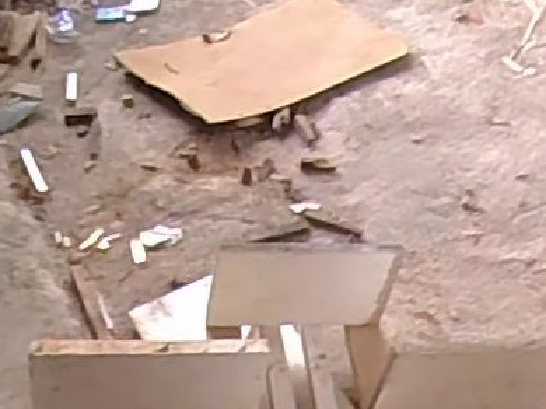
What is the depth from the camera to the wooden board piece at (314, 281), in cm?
108.5
